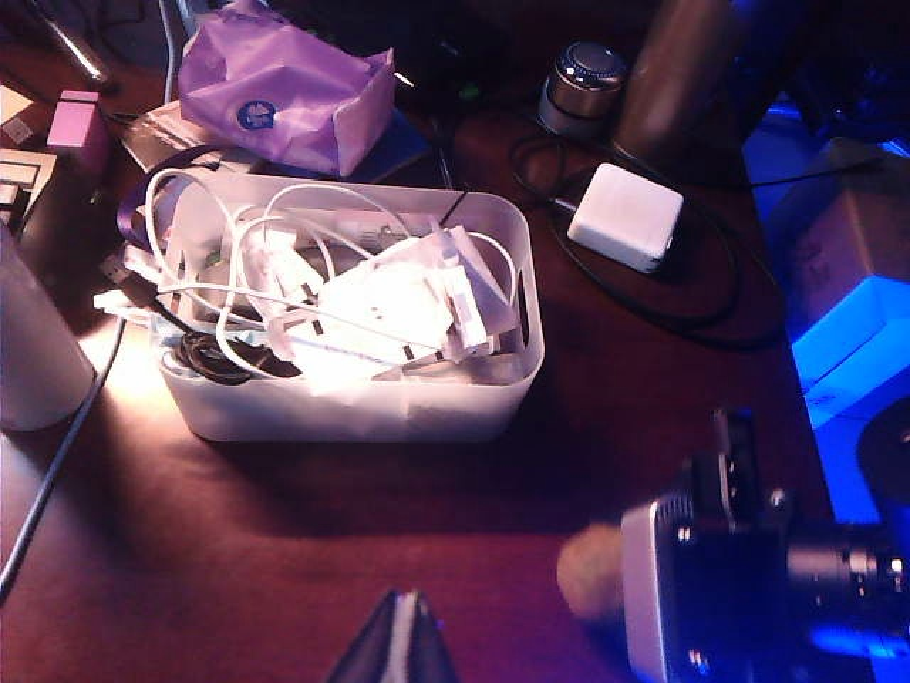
Can I get the width of the white charger at pixel x=627, y=215, in cm?
Answer:
7.9 centimeters
Could you figure out which of the box at pixel x=356, y=411 and the white charger at pixel x=627, y=215 is farther away?
Answer:
The white charger
Is the kiwi at pixel x=586, y=569 nearer to the camera than the purple bag at pixel x=285, y=87, or the other way round?
Answer:
The kiwi
